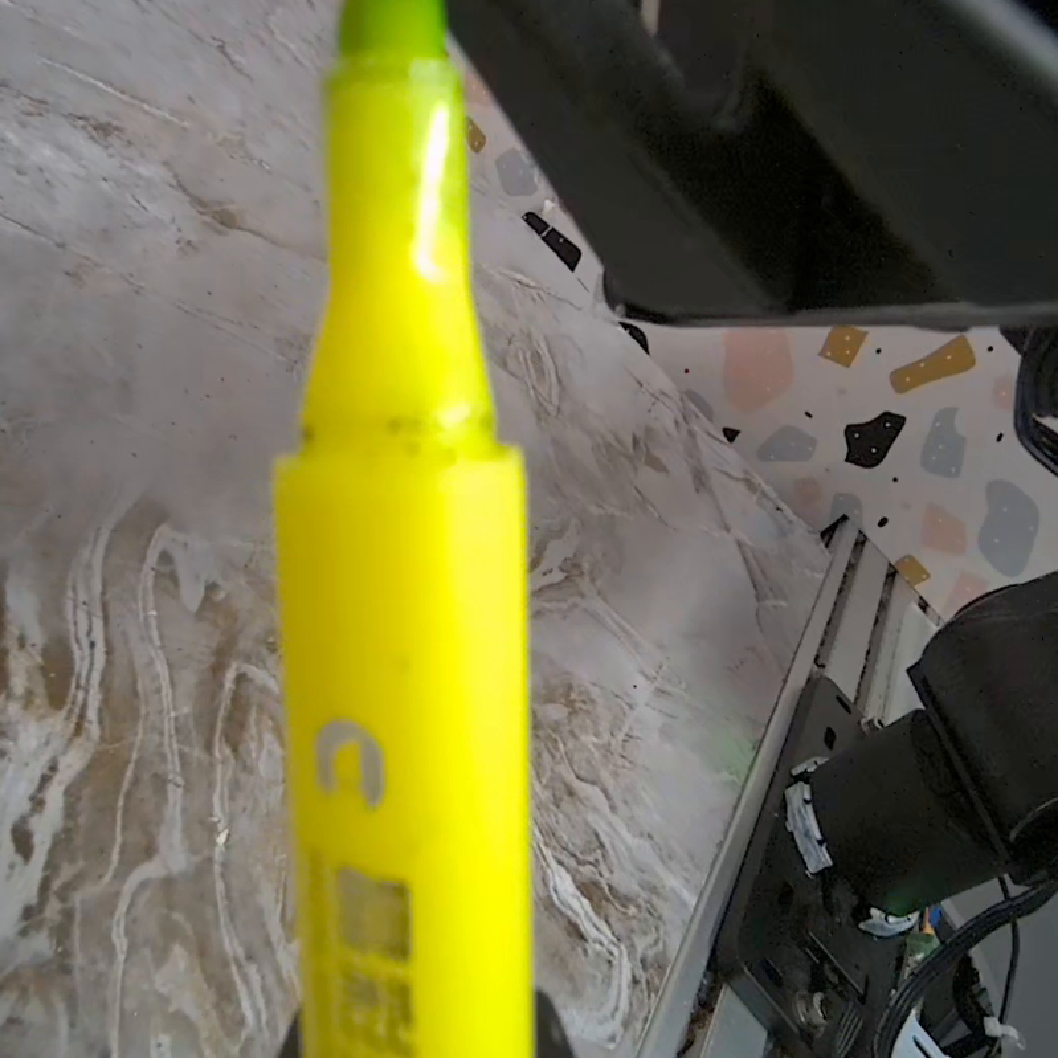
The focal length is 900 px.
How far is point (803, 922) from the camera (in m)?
0.334
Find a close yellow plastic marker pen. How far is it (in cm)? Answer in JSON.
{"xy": [399, 495], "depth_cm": 5.0}
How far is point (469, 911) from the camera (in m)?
0.054
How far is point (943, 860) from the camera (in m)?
0.333
